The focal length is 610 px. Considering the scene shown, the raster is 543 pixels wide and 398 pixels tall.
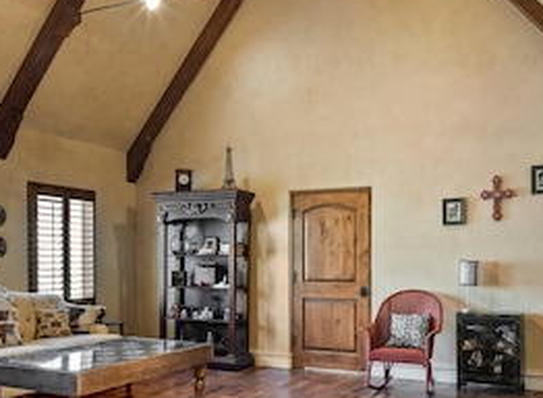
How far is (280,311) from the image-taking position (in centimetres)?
737

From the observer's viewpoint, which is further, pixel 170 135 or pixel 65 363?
pixel 170 135

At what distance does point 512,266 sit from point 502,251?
0.18m

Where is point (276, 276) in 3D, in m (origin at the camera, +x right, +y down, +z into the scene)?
(0.07, 0.97, 7.45)

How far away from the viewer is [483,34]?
6488 millimetres

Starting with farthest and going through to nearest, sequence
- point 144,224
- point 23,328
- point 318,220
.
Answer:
point 144,224
point 318,220
point 23,328

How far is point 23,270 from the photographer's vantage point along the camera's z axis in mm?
6993

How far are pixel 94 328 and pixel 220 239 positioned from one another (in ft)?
6.37

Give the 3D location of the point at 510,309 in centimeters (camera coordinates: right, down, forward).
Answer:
(243, 114, 609)

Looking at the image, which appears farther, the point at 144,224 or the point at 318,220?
the point at 144,224

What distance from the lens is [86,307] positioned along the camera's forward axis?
22.1ft

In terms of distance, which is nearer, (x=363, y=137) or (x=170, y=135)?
(x=363, y=137)

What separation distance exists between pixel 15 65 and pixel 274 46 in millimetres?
2941

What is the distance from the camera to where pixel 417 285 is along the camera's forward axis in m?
6.58

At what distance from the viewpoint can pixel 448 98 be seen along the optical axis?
21.7 ft

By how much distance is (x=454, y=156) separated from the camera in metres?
6.53

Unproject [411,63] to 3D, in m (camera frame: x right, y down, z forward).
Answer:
(1.54, -1.45, 6.85)

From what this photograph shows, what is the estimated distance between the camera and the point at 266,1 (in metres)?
7.74

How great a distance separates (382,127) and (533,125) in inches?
62.6

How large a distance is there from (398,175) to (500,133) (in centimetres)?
113

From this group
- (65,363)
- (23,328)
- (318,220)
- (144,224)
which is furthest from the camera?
(144,224)

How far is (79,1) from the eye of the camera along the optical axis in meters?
6.27

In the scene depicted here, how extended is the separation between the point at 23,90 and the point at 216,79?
7.81 ft
